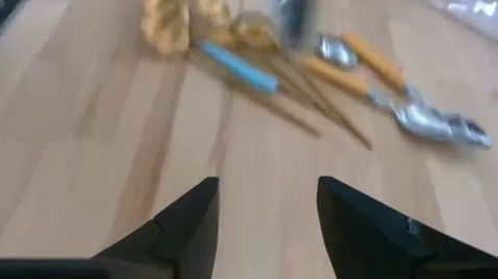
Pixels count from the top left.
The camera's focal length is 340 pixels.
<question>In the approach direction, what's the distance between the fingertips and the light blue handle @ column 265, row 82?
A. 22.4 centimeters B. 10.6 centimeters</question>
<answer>A</answer>
